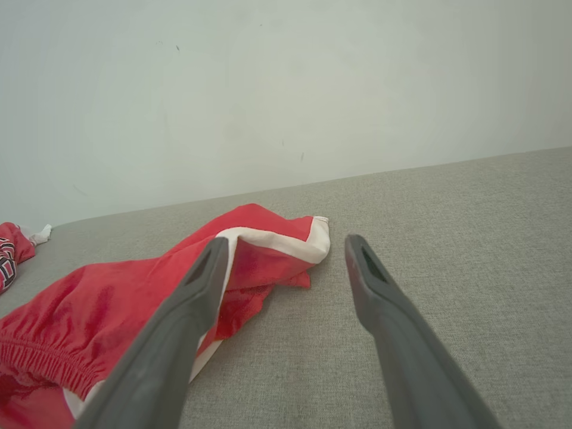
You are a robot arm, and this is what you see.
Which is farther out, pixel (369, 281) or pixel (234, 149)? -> It's pixel (234, 149).
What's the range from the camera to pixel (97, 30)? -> Maybe 0.585 meters.
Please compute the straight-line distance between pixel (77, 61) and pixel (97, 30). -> The distance is about 0.082 meters.
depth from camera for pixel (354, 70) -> Around 0.530 meters.
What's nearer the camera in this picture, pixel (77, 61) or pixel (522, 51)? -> Going with pixel (522, 51).
